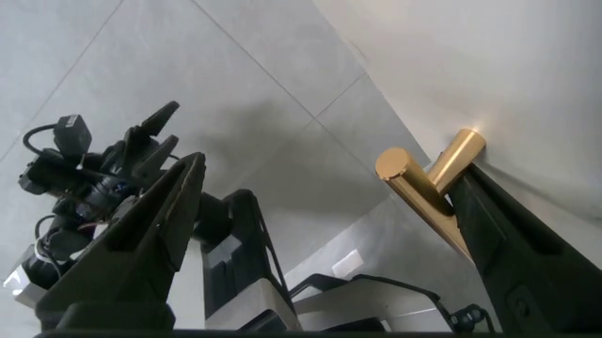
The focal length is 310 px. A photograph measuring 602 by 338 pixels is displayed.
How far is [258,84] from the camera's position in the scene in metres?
0.600

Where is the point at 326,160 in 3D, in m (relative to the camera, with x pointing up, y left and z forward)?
(0.017, -0.066, 0.763)

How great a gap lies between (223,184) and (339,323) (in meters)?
0.397

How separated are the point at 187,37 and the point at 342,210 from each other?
0.606 m

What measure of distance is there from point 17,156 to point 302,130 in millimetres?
552

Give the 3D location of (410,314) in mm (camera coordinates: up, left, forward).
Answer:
(-259, -193, 536)

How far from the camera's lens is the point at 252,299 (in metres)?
0.435

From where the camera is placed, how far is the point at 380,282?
61.1 centimetres

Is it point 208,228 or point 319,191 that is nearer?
point 208,228

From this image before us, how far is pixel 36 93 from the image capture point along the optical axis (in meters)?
0.526

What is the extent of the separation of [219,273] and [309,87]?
0.389 metres

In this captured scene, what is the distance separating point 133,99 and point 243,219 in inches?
11.91

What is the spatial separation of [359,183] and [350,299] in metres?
0.320

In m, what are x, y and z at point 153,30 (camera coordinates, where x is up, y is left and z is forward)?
(0.224, 0.239, 0.503)

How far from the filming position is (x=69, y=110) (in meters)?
0.558

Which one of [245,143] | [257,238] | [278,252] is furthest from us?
[278,252]

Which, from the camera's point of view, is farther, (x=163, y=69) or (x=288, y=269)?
(x=288, y=269)

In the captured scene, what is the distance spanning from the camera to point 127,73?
0.537m

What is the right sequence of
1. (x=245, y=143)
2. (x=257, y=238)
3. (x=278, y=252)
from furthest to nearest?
(x=278, y=252)
(x=245, y=143)
(x=257, y=238)

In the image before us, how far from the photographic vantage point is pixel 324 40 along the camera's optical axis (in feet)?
1.887

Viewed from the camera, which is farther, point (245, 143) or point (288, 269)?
point (288, 269)

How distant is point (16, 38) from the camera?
476 millimetres

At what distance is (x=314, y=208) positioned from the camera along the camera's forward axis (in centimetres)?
86.9
